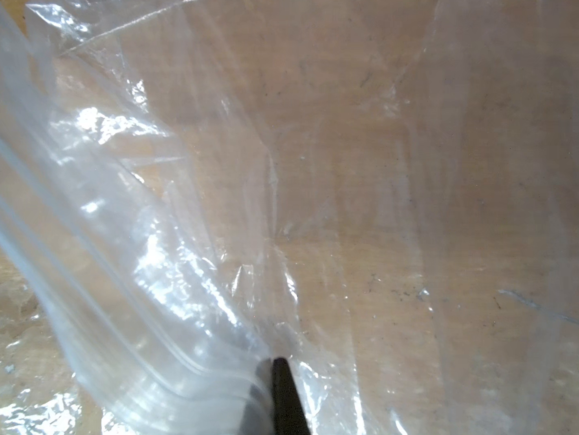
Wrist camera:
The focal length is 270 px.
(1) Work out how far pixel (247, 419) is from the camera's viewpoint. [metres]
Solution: Around 0.068 m.
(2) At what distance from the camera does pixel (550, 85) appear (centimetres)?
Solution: Around 20.0 cm.
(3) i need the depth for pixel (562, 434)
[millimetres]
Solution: Around 180 mm.
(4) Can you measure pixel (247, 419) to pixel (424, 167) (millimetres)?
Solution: Around 180 mm.
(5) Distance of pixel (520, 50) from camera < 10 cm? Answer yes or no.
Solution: No.
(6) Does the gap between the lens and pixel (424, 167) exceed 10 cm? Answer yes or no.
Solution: Yes.
